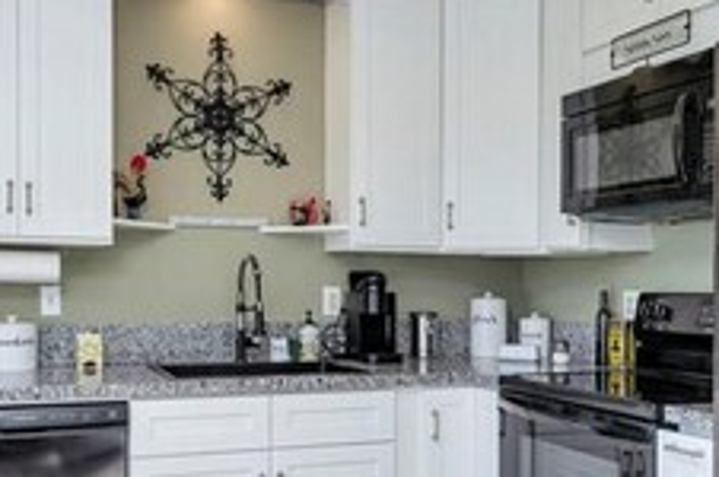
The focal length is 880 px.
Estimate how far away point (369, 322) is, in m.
3.480
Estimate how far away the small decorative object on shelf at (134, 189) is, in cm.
339.5
